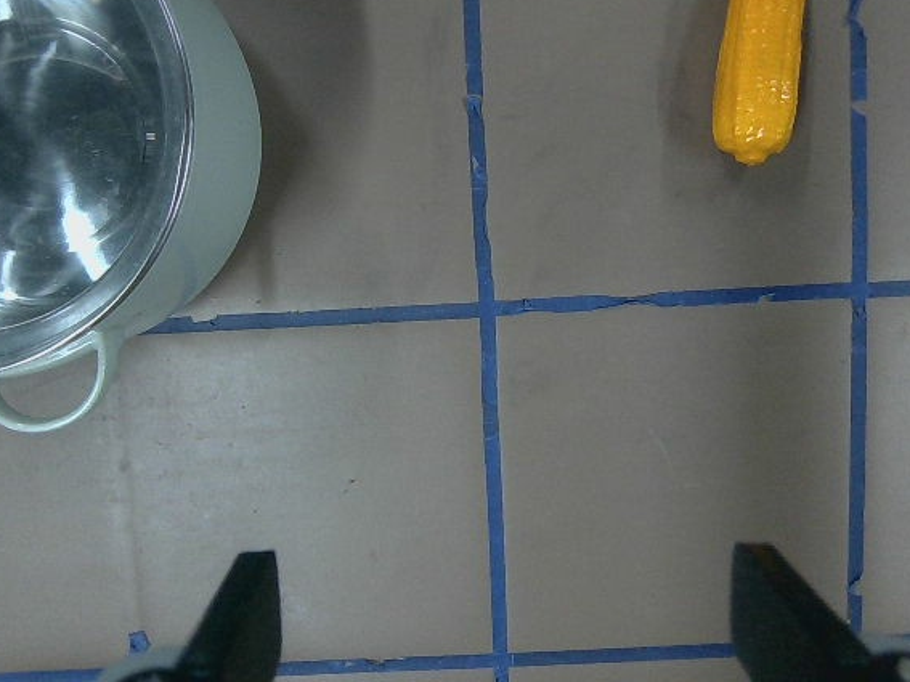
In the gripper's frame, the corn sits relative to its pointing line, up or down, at 17cm up.
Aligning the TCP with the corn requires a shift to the right.
